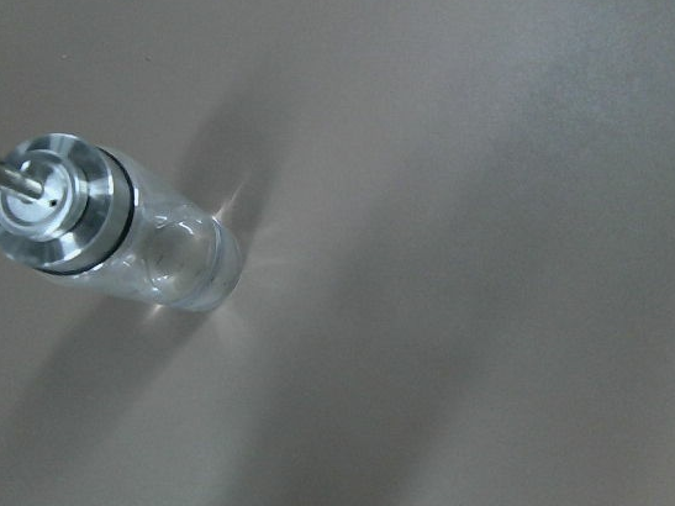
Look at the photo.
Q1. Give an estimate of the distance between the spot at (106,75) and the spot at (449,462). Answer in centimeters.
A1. They're about 34.2 centimeters apart.

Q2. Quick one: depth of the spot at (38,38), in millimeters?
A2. It's 406 millimeters away.

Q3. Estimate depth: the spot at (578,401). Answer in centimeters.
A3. Roughly 33.8 centimeters.

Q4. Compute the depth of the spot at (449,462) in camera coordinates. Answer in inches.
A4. About 13.4 inches.

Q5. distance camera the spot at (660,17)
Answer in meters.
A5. Close to 0.364 meters.

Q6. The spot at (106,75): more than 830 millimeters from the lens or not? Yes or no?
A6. No

